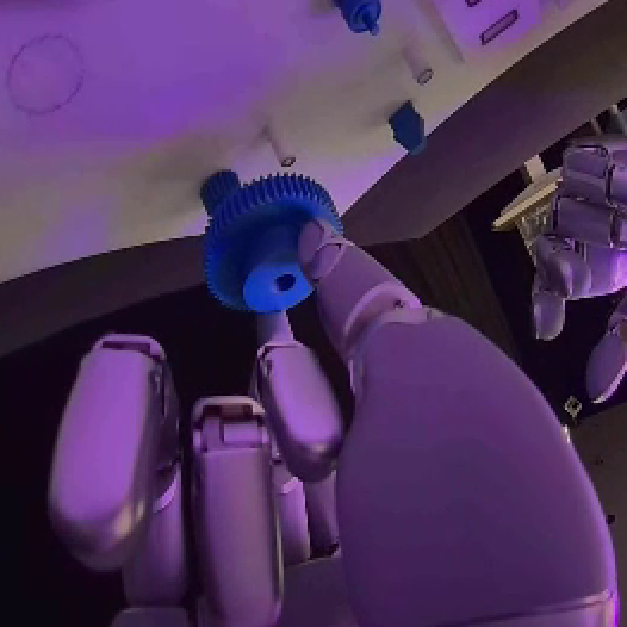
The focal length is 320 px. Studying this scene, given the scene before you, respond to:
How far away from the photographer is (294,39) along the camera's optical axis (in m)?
0.11

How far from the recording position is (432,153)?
289 millimetres

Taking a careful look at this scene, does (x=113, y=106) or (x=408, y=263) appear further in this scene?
(x=408, y=263)

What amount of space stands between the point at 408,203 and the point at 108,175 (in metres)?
0.37

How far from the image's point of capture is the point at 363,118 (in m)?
0.18

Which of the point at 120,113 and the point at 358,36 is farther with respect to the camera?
the point at 358,36

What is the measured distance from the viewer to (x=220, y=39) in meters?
0.10

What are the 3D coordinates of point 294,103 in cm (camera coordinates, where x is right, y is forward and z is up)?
(-1.1, 14.7, 8.2)

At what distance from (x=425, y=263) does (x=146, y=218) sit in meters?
1.45

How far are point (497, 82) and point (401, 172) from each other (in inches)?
4.53

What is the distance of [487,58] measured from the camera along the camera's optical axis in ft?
0.56

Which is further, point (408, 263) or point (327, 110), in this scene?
point (408, 263)

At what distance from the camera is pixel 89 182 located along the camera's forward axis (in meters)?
0.11

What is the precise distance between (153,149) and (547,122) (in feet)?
1.53

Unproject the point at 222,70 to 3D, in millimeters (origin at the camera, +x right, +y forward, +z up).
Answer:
(-36, 109, 74)

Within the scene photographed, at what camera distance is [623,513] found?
1205 mm

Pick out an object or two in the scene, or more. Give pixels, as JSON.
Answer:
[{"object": "blue gear", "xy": [272, 251]}]

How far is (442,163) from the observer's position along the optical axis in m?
0.33
